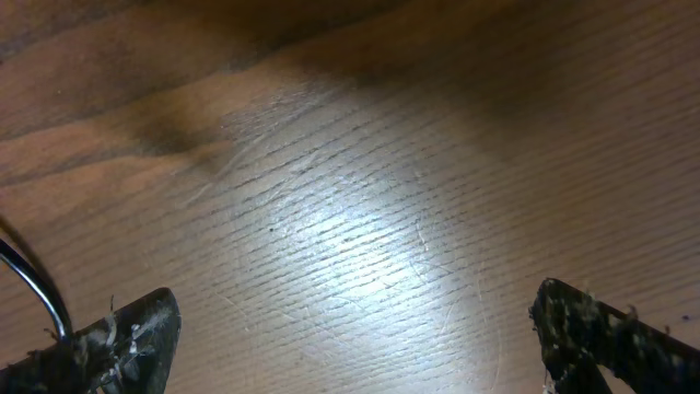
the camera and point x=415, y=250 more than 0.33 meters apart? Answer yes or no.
No

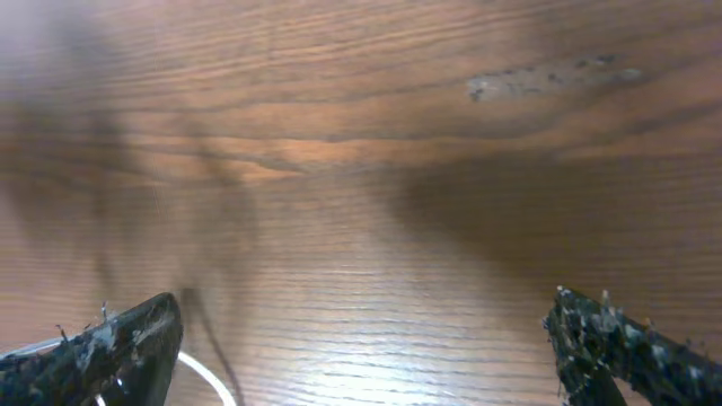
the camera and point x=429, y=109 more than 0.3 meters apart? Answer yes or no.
No

